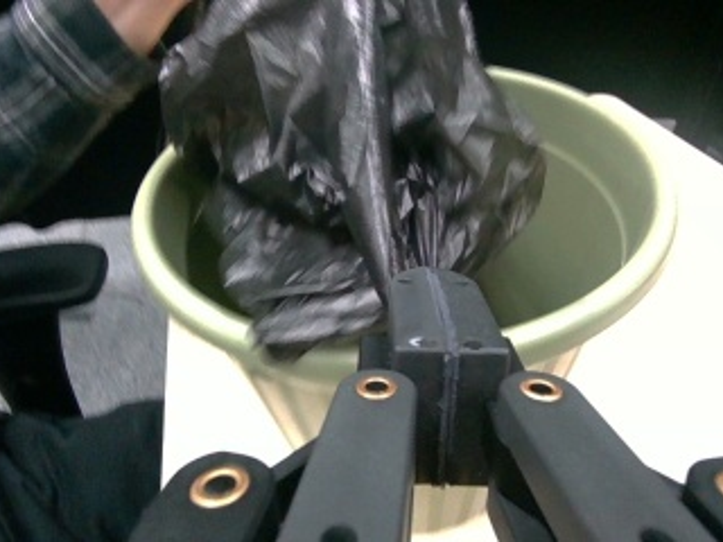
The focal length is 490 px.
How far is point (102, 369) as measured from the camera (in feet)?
4.12

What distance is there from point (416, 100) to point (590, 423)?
134 mm

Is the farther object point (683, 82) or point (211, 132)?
point (683, 82)

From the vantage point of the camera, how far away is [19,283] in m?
0.45

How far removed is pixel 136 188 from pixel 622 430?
52.22 inches

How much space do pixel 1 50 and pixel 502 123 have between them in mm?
348

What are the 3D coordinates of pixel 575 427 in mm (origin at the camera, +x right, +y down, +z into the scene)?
(27, 20, 62)

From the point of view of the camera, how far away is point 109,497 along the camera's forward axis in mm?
398

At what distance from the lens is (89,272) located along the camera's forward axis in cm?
47.1

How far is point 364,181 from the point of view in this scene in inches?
5.69

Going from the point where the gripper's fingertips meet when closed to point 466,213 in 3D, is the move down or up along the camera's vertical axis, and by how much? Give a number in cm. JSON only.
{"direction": "up", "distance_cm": 2.6}

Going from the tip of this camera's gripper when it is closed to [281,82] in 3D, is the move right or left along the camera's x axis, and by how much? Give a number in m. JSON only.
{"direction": "left", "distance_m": 0.041}

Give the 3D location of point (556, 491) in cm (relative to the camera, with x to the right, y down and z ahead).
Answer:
(2.2, 2.4, 5.3)

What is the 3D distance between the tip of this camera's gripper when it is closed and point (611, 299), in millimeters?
76

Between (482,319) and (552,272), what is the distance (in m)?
0.21

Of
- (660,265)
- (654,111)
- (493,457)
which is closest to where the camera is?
(493,457)

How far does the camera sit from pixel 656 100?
1481mm

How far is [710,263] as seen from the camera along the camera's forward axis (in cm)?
42.1

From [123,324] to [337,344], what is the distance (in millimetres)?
1383

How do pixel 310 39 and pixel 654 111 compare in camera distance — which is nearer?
pixel 310 39

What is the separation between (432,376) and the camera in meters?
0.08

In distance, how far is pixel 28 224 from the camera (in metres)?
1.34

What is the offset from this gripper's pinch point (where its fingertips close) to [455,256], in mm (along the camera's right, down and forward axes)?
(19, -11, 53)

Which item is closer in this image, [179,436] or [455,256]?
[455,256]

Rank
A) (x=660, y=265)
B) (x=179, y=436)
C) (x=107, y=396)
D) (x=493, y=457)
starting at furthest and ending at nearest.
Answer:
(x=107, y=396), (x=179, y=436), (x=660, y=265), (x=493, y=457)

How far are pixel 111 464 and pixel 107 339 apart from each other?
1.02 metres

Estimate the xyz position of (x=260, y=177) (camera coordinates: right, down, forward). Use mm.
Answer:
(-35, -33, 174)
